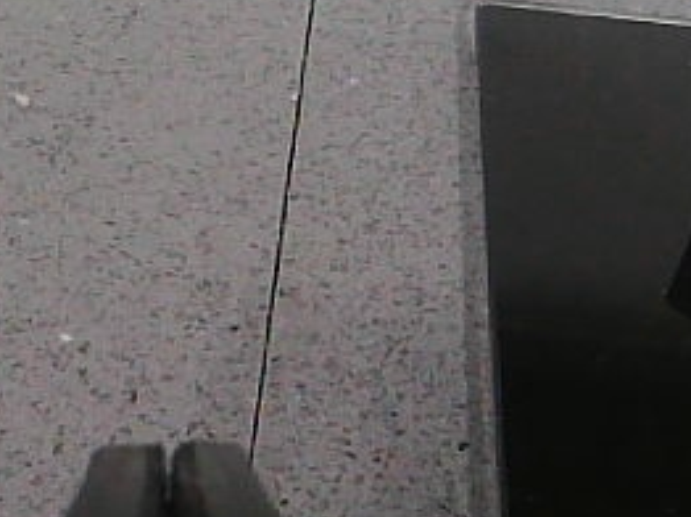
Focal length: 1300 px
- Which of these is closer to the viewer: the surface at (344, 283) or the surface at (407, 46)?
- The surface at (344, 283)
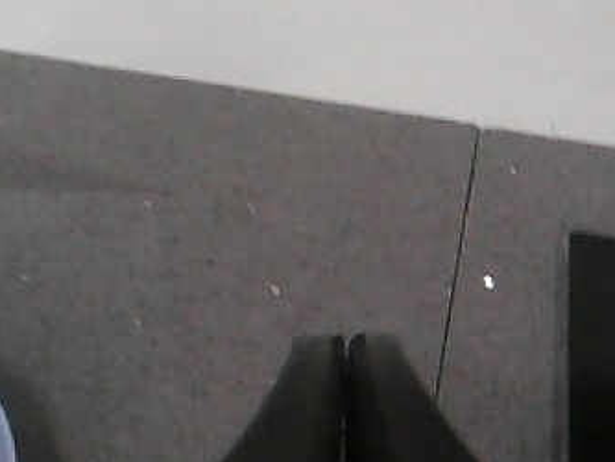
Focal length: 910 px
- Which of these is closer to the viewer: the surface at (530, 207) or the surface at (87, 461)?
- The surface at (87, 461)
